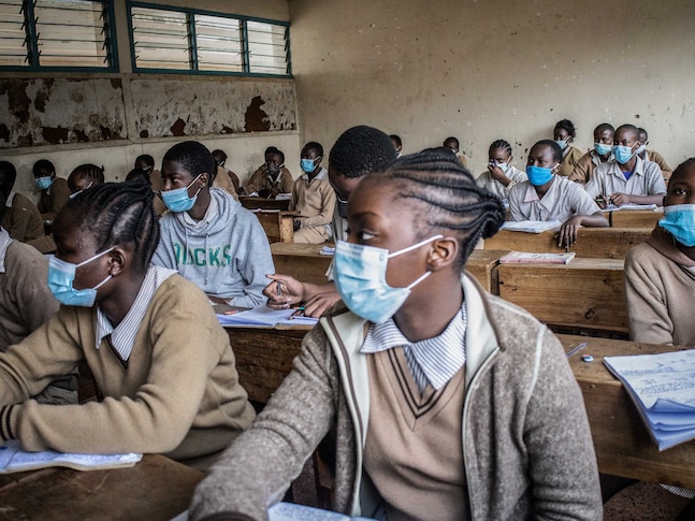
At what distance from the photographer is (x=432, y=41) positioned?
30.8 feet

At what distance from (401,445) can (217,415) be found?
56 centimetres

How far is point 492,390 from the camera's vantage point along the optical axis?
104cm

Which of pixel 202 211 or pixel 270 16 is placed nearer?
pixel 202 211

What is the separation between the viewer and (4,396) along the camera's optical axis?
150 cm

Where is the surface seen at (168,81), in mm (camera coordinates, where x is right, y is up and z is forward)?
(-2427, 2436, 9040)

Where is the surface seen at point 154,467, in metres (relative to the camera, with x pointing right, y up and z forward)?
(-0.35, -0.38, 1.23)

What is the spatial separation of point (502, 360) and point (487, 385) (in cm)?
5

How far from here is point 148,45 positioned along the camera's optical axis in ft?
29.1

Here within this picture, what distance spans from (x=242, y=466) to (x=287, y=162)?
10163 millimetres

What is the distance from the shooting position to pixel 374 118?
33.4 feet

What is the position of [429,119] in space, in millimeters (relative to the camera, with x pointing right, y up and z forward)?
(1211, 2083, 9606)

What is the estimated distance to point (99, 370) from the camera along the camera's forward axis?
1549 mm

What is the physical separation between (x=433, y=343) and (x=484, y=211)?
0.26m

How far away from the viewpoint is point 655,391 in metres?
1.24

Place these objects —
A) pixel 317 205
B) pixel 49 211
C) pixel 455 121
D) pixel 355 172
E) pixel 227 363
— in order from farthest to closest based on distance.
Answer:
pixel 455 121
pixel 49 211
pixel 317 205
pixel 355 172
pixel 227 363

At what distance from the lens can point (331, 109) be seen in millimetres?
10577

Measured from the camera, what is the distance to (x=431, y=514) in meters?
1.13

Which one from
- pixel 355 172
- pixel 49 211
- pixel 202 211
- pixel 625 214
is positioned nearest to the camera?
pixel 355 172

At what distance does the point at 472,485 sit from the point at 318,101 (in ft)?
33.2

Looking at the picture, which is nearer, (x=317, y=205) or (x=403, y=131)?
(x=317, y=205)

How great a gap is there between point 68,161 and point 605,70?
674 cm

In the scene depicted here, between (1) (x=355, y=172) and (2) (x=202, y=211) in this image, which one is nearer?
(1) (x=355, y=172)
